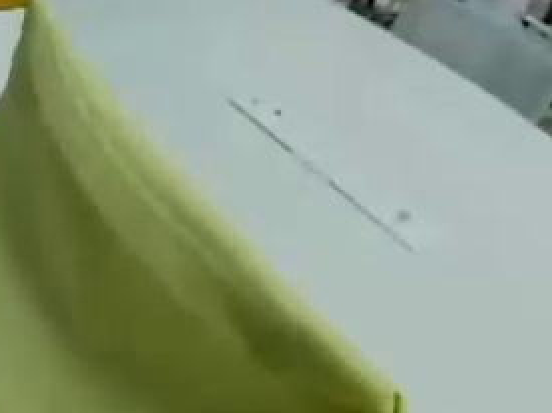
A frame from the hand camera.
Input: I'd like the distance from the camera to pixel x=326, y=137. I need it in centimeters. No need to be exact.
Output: 49 centimeters
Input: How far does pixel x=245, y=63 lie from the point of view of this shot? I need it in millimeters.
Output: 596 millimeters
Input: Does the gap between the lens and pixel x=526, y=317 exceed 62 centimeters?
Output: no
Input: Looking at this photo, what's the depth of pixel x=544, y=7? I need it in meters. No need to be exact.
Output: 4.34 meters
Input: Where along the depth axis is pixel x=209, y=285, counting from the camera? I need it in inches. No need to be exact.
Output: 5 inches
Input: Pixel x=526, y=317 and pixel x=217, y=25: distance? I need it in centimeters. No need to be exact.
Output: 65 centimeters
